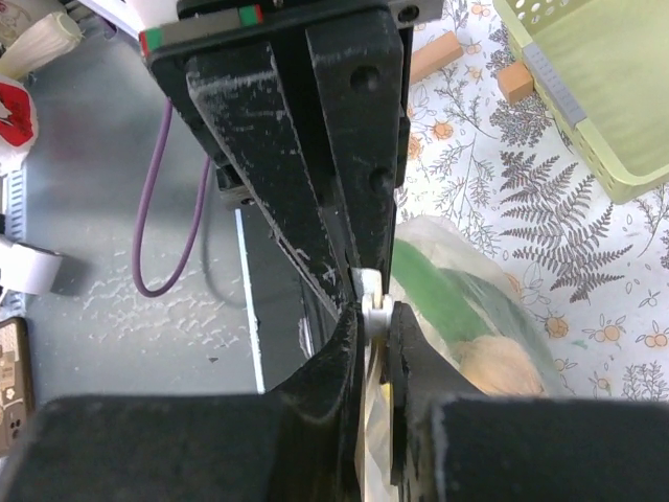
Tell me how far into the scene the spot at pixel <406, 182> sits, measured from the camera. 45.8 cm.
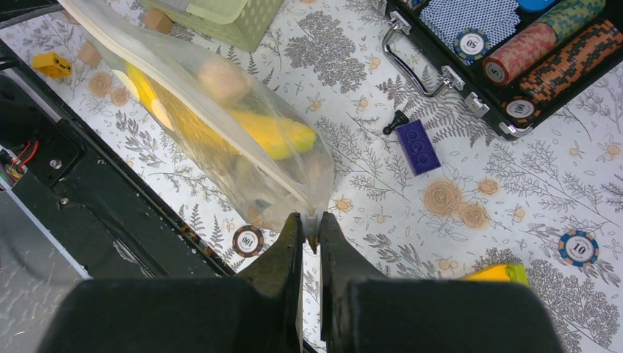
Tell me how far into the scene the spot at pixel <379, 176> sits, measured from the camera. 39.5 cm.
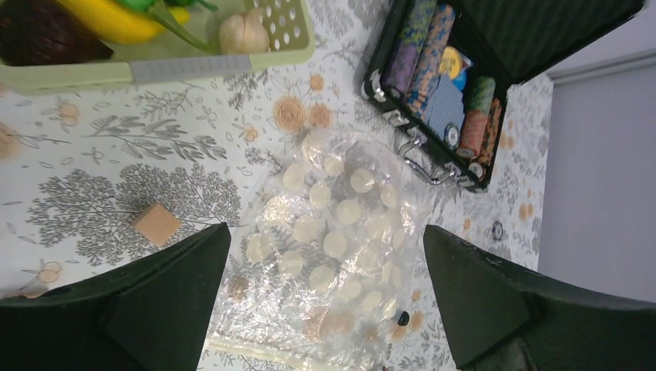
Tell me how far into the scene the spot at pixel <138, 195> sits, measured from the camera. 27.1 cm.
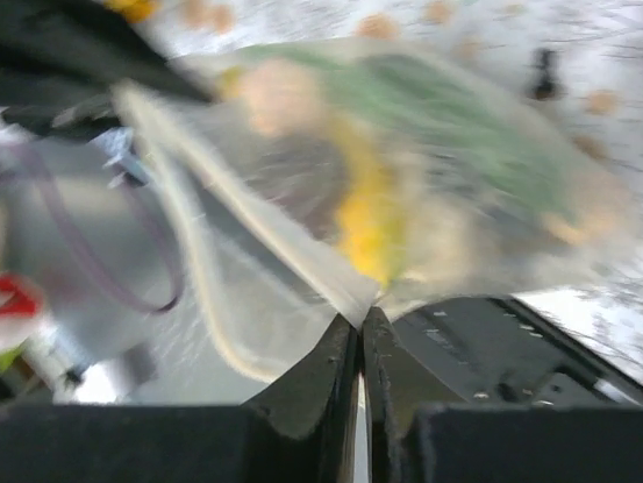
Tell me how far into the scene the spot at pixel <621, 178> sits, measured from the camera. 33.0 cm.
